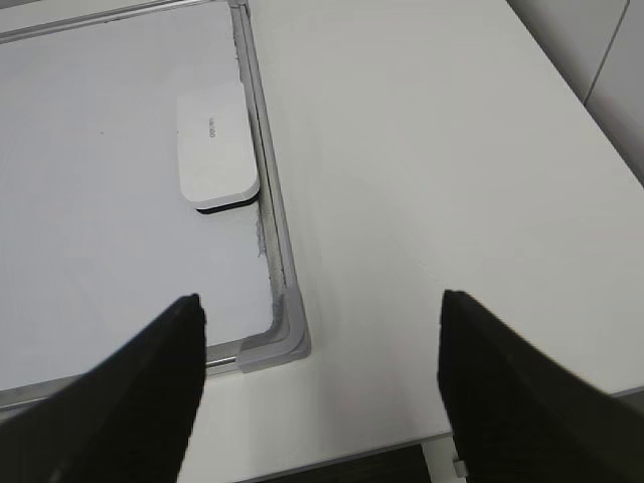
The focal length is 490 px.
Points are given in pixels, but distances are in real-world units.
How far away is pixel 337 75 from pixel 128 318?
0.288 meters

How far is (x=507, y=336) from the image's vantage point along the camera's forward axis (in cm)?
9.5

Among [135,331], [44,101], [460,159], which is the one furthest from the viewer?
[44,101]

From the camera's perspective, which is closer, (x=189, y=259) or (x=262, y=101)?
(x=189, y=259)

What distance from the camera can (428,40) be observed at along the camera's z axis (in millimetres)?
493

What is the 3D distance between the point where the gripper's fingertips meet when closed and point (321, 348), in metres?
0.210

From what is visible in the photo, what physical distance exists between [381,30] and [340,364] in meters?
0.351

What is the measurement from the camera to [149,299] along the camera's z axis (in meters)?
0.348

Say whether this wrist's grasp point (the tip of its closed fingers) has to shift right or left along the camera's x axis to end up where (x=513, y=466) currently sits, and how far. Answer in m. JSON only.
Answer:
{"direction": "right", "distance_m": 0.031}

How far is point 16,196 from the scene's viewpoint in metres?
0.421

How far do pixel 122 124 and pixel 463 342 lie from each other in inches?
17.11

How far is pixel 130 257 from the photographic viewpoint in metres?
0.372

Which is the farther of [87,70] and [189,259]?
[87,70]

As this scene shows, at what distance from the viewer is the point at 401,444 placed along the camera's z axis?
28.7cm

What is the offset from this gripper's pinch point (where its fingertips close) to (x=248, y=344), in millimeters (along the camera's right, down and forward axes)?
(-48, 52, 195)

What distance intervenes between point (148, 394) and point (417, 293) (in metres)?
0.270

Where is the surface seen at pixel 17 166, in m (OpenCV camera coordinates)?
(-0.272, -0.050, 0.442)

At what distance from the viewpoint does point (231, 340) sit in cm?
32.0

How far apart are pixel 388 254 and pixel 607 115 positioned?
231 millimetres

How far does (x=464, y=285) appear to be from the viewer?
0.337 metres

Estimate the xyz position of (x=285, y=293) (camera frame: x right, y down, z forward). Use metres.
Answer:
(-0.026, 0.047, 0.330)

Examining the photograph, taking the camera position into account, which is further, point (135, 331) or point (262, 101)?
point (262, 101)

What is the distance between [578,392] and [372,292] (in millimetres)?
266

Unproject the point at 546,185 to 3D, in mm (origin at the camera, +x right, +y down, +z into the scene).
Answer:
(170, -29, 379)

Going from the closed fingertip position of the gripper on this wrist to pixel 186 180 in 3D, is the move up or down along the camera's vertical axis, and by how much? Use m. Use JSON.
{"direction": "up", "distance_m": 0.058}

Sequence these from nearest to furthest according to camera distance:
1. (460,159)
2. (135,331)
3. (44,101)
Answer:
(135,331) → (460,159) → (44,101)

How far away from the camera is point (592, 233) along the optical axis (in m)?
0.350
